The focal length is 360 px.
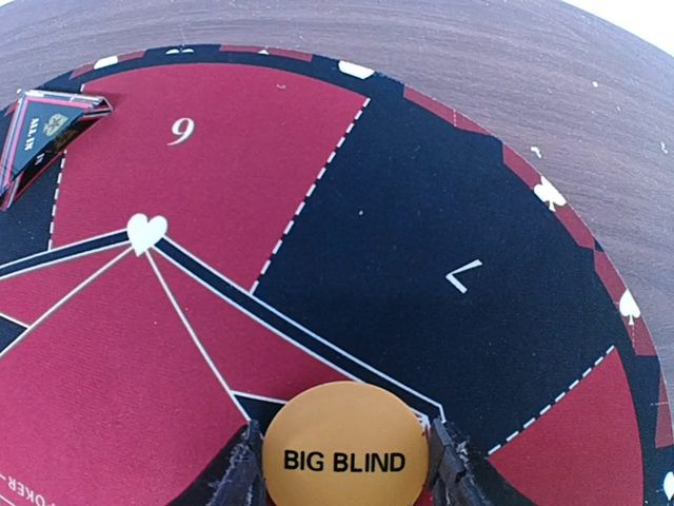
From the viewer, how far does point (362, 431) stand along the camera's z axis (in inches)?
3.59

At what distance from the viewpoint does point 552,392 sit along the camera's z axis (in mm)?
103

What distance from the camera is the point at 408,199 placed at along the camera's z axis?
0.121 m

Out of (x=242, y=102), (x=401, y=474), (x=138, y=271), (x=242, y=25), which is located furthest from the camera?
(x=242, y=25)

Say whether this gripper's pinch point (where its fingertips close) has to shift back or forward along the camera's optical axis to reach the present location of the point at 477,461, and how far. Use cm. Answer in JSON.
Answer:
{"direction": "back", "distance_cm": 2.6}

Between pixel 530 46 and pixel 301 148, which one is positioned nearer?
pixel 301 148

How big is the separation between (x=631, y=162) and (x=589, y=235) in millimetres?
68

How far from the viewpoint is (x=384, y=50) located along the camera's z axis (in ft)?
0.489

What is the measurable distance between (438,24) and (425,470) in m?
0.199

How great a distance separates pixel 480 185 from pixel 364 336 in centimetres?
7.0

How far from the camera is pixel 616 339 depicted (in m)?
0.109

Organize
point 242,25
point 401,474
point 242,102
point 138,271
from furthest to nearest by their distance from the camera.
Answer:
point 242,25 > point 242,102 > point 138,271 > point 401,474

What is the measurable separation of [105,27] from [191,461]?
8.94 inches

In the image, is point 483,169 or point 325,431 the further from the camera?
point 483,169

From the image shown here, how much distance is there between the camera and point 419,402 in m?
0.101

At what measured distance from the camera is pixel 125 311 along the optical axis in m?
0.103

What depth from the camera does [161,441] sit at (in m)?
0.091

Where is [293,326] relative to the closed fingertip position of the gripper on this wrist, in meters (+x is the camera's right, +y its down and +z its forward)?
(-0.016, -0.032, 0.014)

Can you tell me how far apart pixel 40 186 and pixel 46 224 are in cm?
2.1

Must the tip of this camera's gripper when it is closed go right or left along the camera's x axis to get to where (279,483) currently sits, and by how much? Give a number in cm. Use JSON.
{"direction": "left", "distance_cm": 2.0}

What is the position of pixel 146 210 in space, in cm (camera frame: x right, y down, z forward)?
(-7.0, -1.4, 11.5)

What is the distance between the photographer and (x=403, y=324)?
0.354ft

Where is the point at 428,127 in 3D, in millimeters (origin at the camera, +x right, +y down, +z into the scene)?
(34, -48, 132)

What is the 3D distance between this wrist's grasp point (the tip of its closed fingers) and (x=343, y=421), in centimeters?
0.7

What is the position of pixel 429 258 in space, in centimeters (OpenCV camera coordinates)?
(2.9, 0.3, 11.5)

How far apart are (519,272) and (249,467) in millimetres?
106

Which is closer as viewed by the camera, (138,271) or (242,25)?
(138,271)
